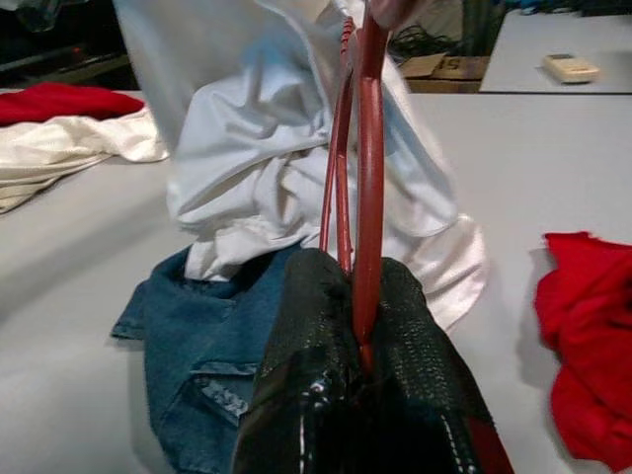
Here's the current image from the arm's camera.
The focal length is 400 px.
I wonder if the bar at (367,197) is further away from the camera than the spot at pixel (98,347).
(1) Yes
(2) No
2
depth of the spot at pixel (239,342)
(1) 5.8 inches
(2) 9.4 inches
2
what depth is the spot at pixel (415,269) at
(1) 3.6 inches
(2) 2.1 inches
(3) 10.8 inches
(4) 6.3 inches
3
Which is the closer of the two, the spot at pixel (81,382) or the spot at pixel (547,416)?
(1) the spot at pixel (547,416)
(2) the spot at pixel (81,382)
1
